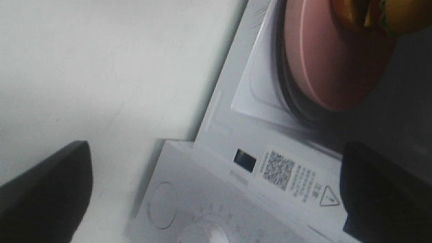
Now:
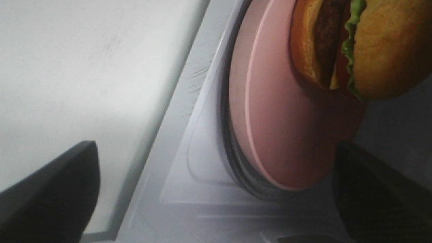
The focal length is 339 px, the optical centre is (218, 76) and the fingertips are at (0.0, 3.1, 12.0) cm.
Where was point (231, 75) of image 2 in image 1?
[287, 9]
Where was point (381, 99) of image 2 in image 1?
[406, 31]
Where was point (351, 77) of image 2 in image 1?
[382, 13]
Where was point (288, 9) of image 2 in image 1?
out of view
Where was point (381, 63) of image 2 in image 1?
out of view
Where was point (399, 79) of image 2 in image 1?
[422, 11]
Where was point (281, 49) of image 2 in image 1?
out of view
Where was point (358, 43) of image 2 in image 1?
out of view
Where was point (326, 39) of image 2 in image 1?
out of view
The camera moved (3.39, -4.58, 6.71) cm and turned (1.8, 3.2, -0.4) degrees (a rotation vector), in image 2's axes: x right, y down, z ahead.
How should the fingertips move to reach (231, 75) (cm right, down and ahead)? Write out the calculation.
In image 1: (287, 9)
Lens distortion: small
With the camera's turn undone = (287, 9) rotated by (-1.8, -3.2, 0.4) degrees = (268, 21)
Shift in y = 21 − 75 = -54 px
Pixels from centre = 21 − 76 = -55 px
Depth = (focal length × move down − pixels from centre × move ahead) / shift = (339 × (-4.58) − (-55) × 6.71) / (-54) = (-1552.62 − (-369.05)) / (-54) = -1183.57 / (-54) = 21.9 cm
Right of the camera = (x − centre x) × depth / focal length = (231 − 218) × 21.9 / 339 = 0.8 cm
Down from the camera = (y − centre y) × depth / focal length = (75 − 76) × 21.9 / 339 = -0.1 cm
Offset = (right, down, depth) − fingertips = (0.8, -0.1, 21.9) − (0.0, 3.1, 12.0) = (0.8, -3.2, 9.9) cm
Would the fingertips close on that exact spot? no
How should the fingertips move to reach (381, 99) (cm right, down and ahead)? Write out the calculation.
In image 1: (406, 31)
Lens distortion: small
With the camera's turn undone = (406, 31) rotated by (-1.8, -3.2, 0.4) degrees = (382, 44)
Shift in y = 44 − 99 = -55 px
Pixels from centre = 44 − 76 = -32 px
Depth = (focal length × move down − pixels from centre × move ahead) / shift = (339 × (-4.58) − (-32) × 6.71) / (-55) = (-1552.62 − (-214.72)) / (-55) = -1337.9 / (-55) = 24.3 cm
Right of the camera = (x − centre x) × depth / focal length = (381 − 218) × 24.3 / 339 = 11.7 cm
Down from the camera = (y − centre y) × depth / focal length = (99 − 76) × 24.3 / 339 = 1.6 cm
Offset = (right, down, depth) − fingertips = (11.7, 1.6, 24.3) − (0.0, 3.1, 12.0) = (11.7, -1.5, 12.3) cm
Would the fingertips close on that exact spot? no
